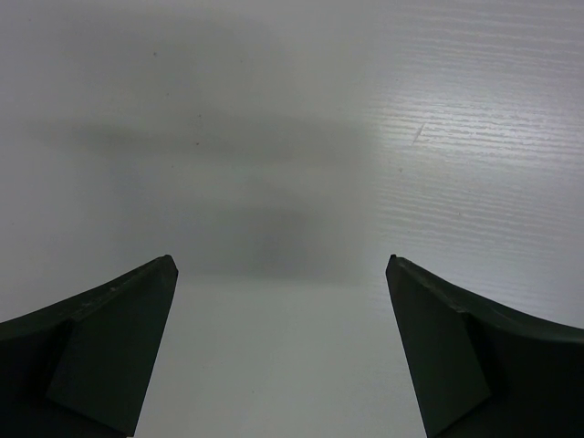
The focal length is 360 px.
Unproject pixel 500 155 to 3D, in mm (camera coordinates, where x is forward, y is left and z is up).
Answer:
(197, -114, 35)

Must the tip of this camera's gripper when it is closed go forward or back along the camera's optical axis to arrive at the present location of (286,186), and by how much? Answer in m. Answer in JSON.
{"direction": "forward", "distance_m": 0.062}

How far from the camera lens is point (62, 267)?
0.241 meters

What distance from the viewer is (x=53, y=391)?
0.074m

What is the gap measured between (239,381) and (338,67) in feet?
0.722

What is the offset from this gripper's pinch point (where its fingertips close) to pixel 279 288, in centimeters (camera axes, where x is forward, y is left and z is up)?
(8.3, 0.4, -2.7)

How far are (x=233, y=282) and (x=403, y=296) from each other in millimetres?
134

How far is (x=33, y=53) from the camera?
0.655 ft

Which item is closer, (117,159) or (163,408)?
(117,159)

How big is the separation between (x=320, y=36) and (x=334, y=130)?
0.049 m

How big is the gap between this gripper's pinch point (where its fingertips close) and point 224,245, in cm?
8.6

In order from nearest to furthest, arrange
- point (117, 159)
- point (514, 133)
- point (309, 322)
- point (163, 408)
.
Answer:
point (514, 133) < point (117, 159) < point (309, 322) < point (163, 408)

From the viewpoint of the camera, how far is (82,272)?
0.789 ft

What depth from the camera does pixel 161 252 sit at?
0.758 ft

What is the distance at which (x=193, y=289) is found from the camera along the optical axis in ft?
0.780

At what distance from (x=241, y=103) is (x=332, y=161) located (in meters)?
0.061

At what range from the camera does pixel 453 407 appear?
0.287 ft

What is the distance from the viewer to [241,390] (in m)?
0.261

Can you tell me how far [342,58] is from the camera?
188mm

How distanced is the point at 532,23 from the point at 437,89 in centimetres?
5.3

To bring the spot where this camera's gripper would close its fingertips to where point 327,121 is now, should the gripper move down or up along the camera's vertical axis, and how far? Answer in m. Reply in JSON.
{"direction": "up", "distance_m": 0.073}

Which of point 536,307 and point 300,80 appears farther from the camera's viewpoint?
point 536,307

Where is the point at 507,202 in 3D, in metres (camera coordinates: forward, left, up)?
(0.204, -0.122, 0.010)

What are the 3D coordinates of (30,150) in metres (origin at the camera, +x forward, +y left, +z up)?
(0.217, 0.163, 0.043)

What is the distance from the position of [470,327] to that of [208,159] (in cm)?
17.0

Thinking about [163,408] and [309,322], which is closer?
[309,322]

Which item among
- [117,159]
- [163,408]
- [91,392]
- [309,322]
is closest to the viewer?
[91,392]
